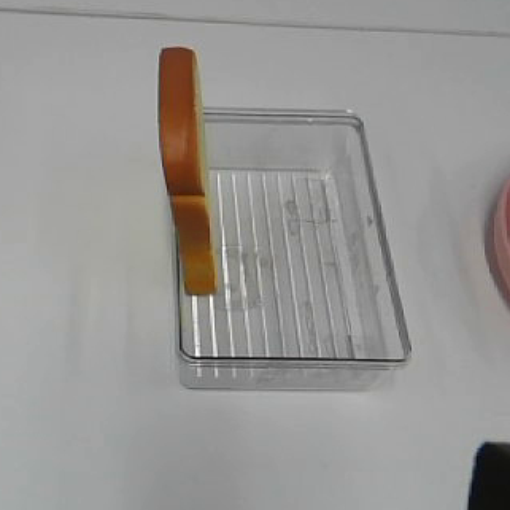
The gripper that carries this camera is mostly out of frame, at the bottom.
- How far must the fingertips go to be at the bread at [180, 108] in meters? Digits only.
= 0.338
